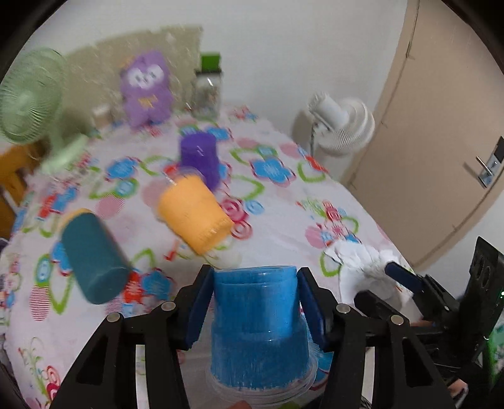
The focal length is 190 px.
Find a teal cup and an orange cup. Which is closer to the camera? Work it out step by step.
Teal cup: at (91, 255), depth ~ 14.1 cm
Orange cup: at (195, 217), depth ~ 19.0 cm
Comparison: 14.1 < 19.0
Closer: teal cup
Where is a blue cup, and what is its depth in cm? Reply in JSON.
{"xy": [258, 327], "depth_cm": 8.7}
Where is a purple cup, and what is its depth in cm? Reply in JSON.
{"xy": [198, 157], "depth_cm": 23.4}
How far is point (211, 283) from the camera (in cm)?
10.5
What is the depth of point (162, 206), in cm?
19.3
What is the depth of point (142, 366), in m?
0.128
